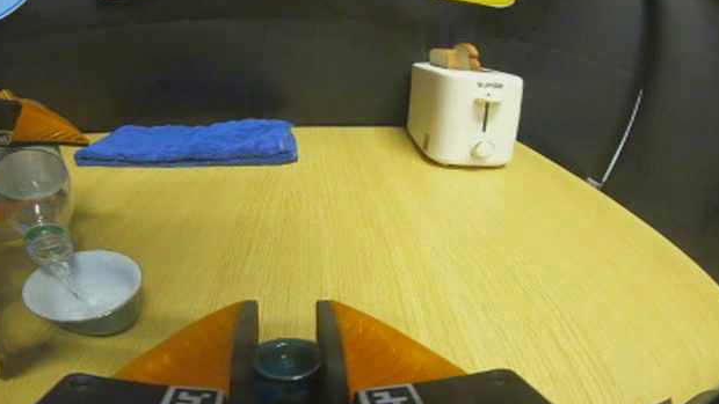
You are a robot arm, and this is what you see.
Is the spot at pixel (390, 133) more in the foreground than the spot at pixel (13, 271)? No.
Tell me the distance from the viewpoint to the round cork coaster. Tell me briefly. No round cork coaster in view, so I can't say.
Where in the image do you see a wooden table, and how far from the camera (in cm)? (421, 256), 33.3 cm
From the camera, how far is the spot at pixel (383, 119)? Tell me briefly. The z-distance from the camera to the spot at pixel (383, 119) is 70.0 cm.
